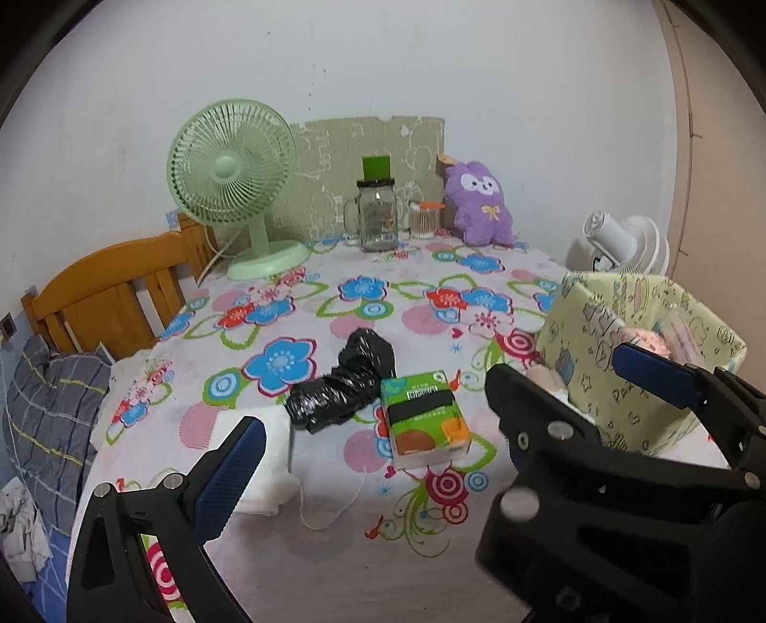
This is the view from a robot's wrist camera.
**how far and which way, in camera directions (left/right, up/down, forward/back), is the green tissue pack near (424,420) from the black plastic bag near (345,388)?**
Right: 5.9cm, then down: 1.6cm, then back: 3.2cm

**Can you confirm whether the green tissue pack is narrower than 2.9cm? Yes or no?**
No

